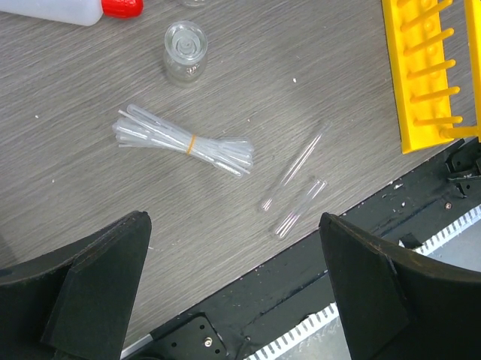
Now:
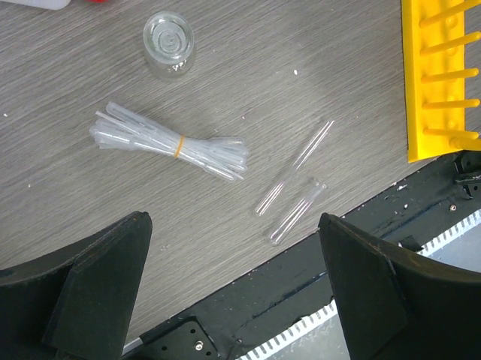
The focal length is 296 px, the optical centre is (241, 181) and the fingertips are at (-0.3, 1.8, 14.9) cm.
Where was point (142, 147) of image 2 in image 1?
[158, 143]
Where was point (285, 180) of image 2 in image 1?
[288, 178]
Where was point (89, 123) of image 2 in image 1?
[110, 124]
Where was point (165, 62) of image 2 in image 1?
[182, 63]
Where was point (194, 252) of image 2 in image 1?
[203, 247]
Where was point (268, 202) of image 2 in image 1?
[273, 198]
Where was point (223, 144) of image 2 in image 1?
[231, 142]
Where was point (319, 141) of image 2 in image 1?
[318, 142]
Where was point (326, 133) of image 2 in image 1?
[324, 134]
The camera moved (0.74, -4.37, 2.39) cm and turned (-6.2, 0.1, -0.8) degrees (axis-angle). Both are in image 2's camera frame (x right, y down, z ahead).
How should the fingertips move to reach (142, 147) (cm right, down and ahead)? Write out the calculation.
Match in image 1: (158, 143)
Lens distortion: small
Corrected for the turn = (158, 143) rotated by (6.2, -0.1, 0.8) degrees = (157, 109)
Shift in y = 109 - 147 = -38 px
Pixels from centre = 109 - 181 = -72 px
Depth = (focal length × move down - pixels from centre × move ahead) / shift = (296 × (-4.37) - (-72) × 2.39) / (-38) = (-1293.52 - (-172.08)) / (-38) = -1121.44 / (-38) = 29.5 cm
Right of the camera = (x - centre x) × depth / focal length = (142 - 241) × 29.5 / 296 = -9.9 cm
Down from the camera = (y - centre y) × depth / focal length = (147 - 181) × 29.5 / 296 = -3.4 cm
Offset = (right, down, depth) - fingertips = (-9.9, -3.4, 29.5) - (-0.3, 1.8, 14.9) = (-9.6, -5.2, 14.6) cm
Between the fingers? no
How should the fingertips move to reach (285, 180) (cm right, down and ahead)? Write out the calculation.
Match in image 1: (288, 178)
Lens distortion: small
Corrected for the turn = (288, 178) rotated by (6.2, -0.1, 0.8) degrees = (288, 146)
Shift in y = 146 - 180 = -34 px
Pixels from centre = 146 - 181 = -35 px
Depth = (focal length × move down - pixels from centre × move ahead) / shift = (296 × (-4.37) - (-35) × 2.39) / (-34) = (-1293.52 - (-83.65)) / (-34) = -1209.87 / (-34) = 35.6 cm
Right of the camera = (x - centre x) × depth / focal length = (285 - 241) × 35.6 / 296 = 5.3 cm
Down from the camera = (y - centre y) × depth / focal length = (180 - 181) × 35.6 / 296 = -0.1 cm
Offset = (right, down, depth) - fingertips = (5.3, -0.1, 35.6) - (-0.3, 1.8, 14.9) = (5.6, -1.9, 20.7) cm
Between the fingers? no
